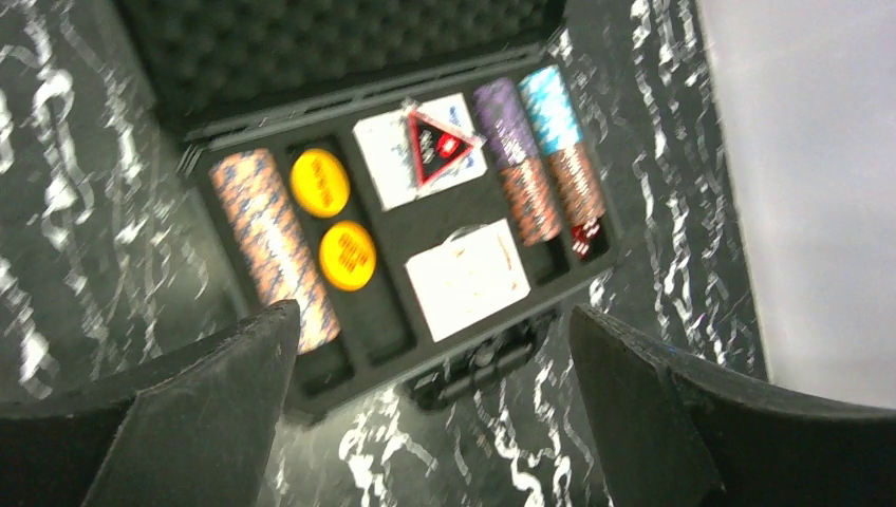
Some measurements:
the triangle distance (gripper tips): 8.5 inches
